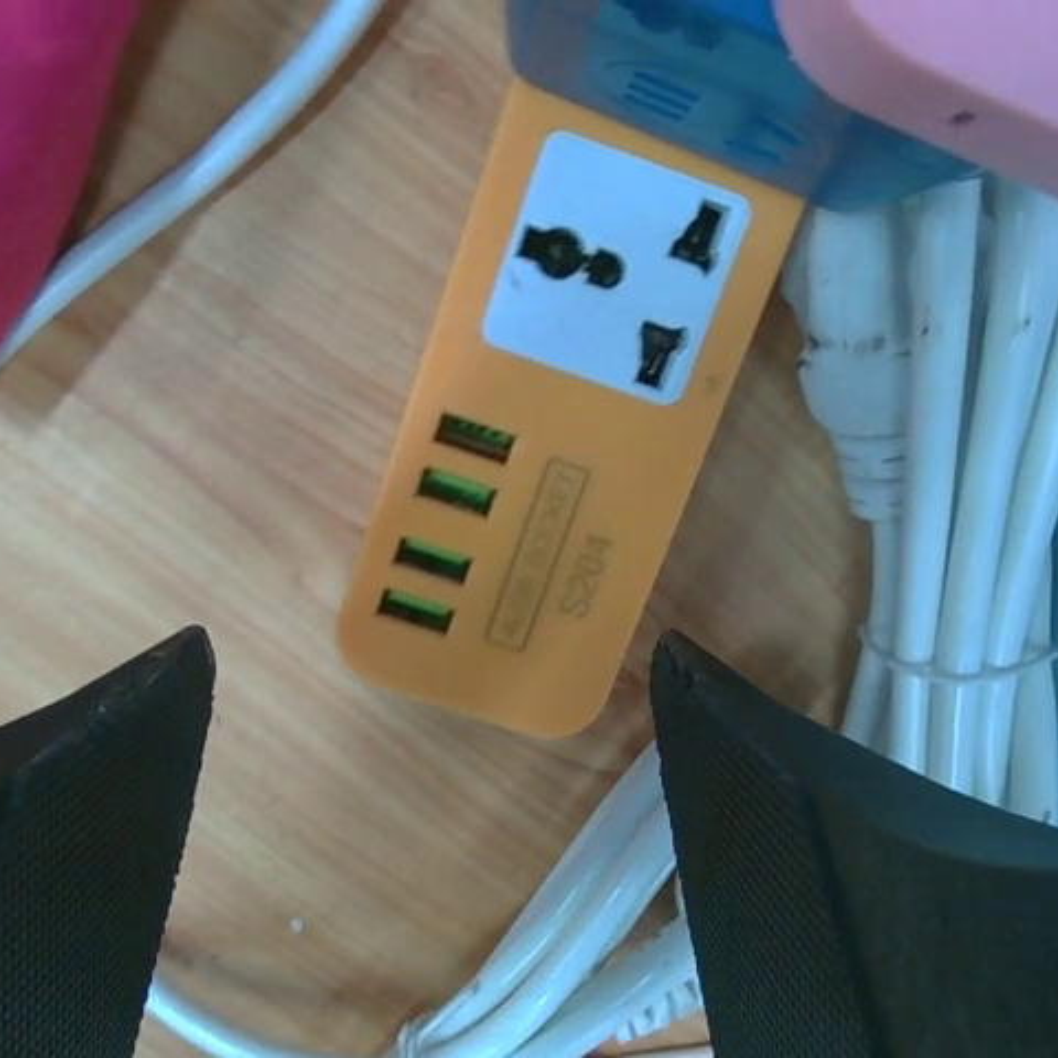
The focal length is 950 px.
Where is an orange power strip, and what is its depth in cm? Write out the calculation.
Location: (622, 252)
Edges: (420, 374), (697, 469)
Apparent size = √((697 − 420)² + (469 − 374)²) = 293 px
True size ≈ 4.7 cm
Depth = focal length × true size ÷ apparent size = 950 × 4.7 ÷ 293 = 15.2 cm
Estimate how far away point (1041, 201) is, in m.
0.128
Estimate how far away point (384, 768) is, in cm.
20.2
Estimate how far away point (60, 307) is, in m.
0.178
